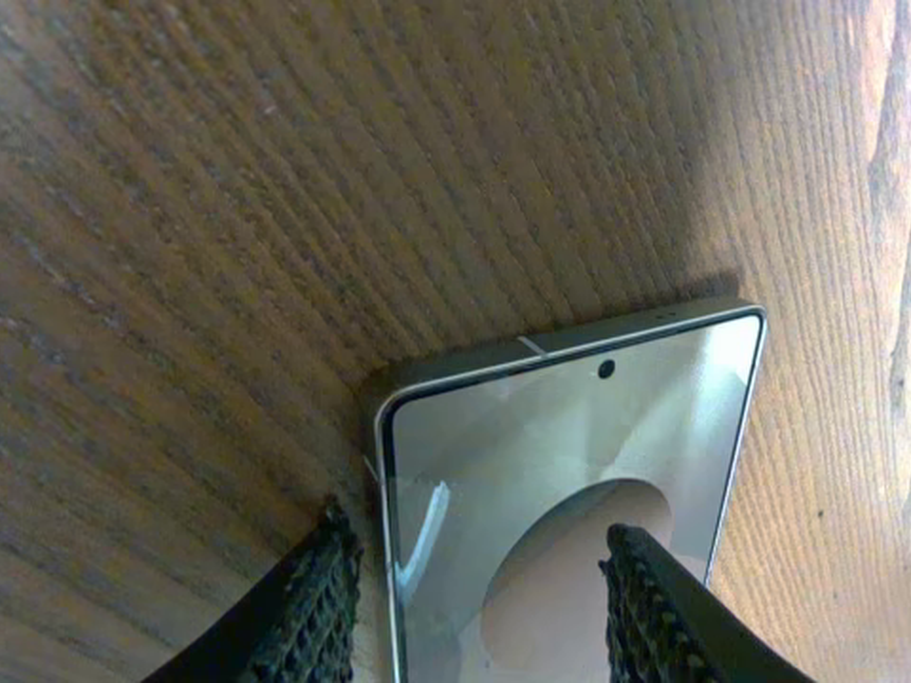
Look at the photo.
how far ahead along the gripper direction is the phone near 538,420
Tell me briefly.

Looks like 1.1 cm.

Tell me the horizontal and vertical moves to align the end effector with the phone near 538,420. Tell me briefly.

0.7 cm right and 1.9 cm up.

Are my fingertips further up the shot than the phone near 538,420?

No.

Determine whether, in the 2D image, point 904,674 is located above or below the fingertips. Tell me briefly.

In the 2D image, point 904,674 is below the fingertips.

